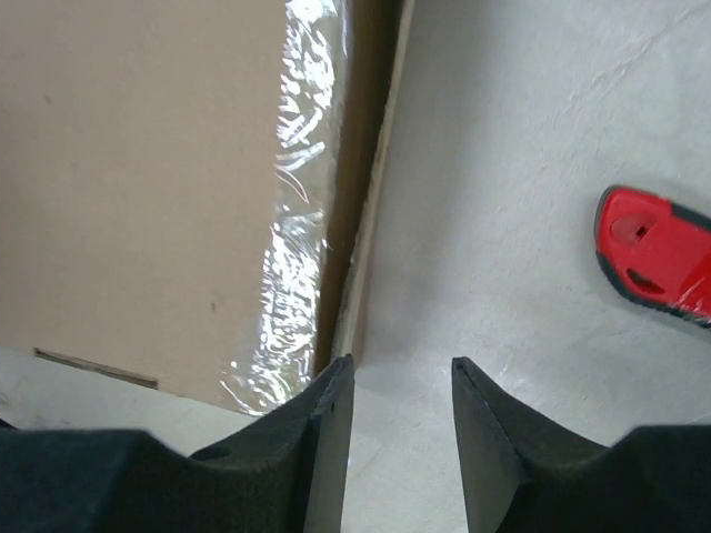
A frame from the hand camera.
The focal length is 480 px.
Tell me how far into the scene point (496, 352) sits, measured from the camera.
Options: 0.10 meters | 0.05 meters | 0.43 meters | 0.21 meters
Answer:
0.21 meters
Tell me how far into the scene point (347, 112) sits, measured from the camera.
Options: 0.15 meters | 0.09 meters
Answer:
0.15 meters
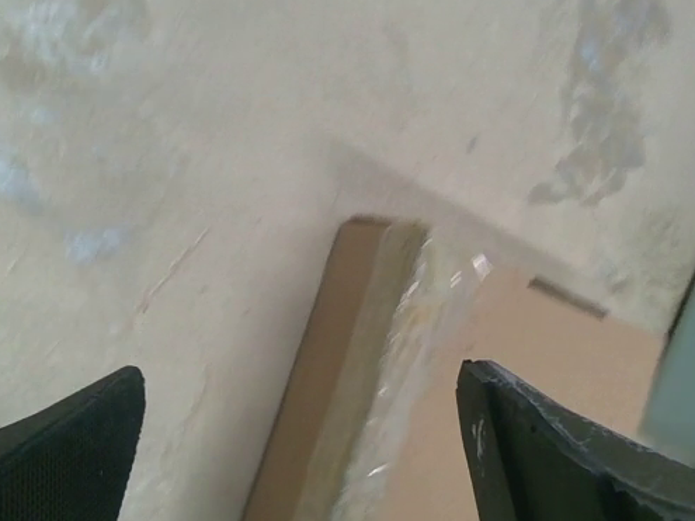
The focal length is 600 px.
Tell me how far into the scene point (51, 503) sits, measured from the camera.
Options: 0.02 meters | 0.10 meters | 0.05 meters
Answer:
0.10 meters
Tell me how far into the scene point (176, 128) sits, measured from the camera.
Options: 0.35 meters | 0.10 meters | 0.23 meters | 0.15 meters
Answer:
0.23 meters
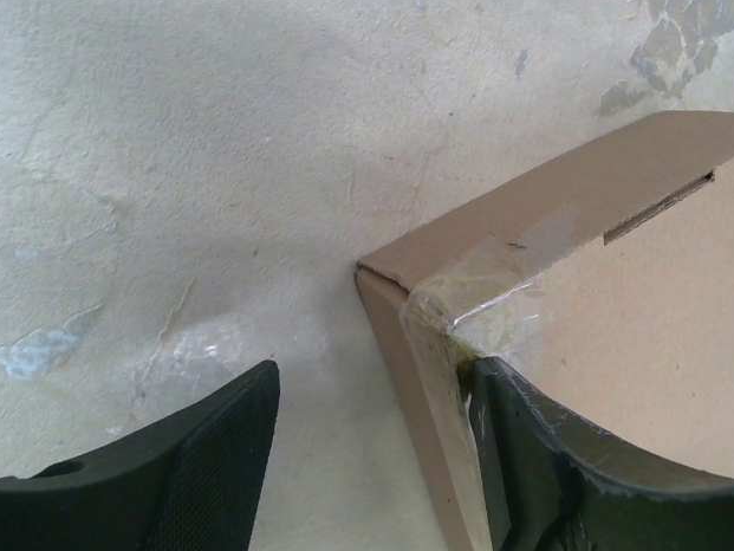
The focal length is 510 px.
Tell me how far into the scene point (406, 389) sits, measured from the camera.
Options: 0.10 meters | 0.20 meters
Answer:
0.20 meters
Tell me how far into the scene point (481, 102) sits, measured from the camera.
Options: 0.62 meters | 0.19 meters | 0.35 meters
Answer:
0.19 meters
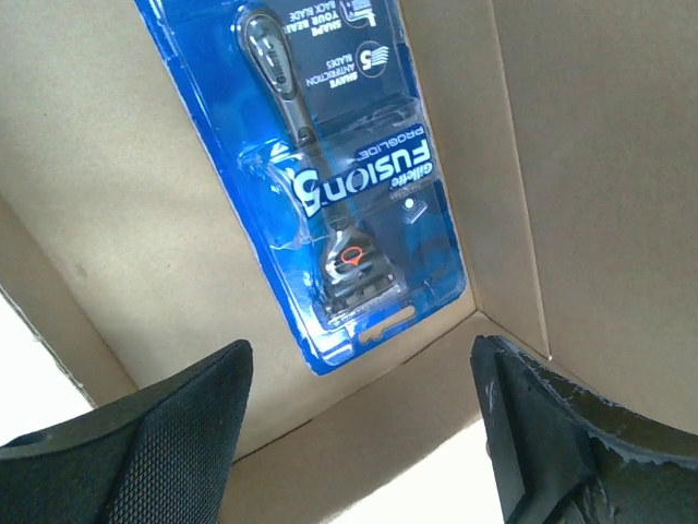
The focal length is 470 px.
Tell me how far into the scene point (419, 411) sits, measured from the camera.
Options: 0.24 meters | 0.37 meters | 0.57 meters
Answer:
0.24 meters
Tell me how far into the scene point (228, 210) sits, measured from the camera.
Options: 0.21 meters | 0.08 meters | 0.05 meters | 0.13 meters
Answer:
0.21 meters
